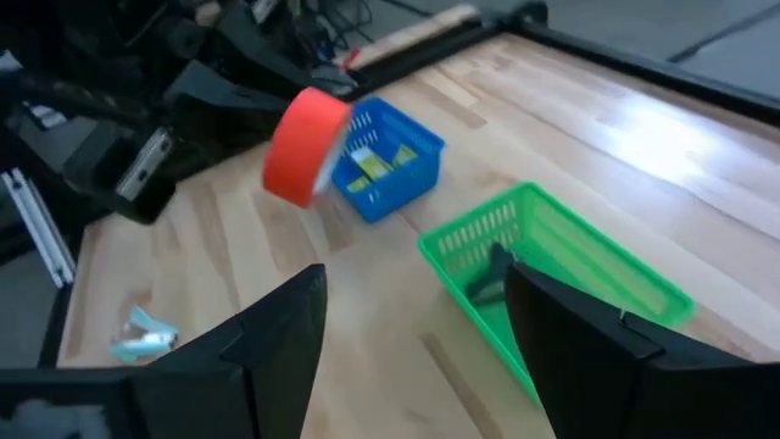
Aiming the tool tip at the red tape roll at (x=307, y=142) without moving forward requires 5.1 centimetres left and 2.2 centimetres up.
The green basket at (x=524, y=220) lies ahead of the gripper tips, along the gripper axis, by 22.9 centimetres.
The TCP must translate sideways to align with the green basket at (x=524, y=220), by 10.8 centimetres right.
In this image, the depth of the red tape roll at (x=307, y=142) is roughly 19.7 centimetres.
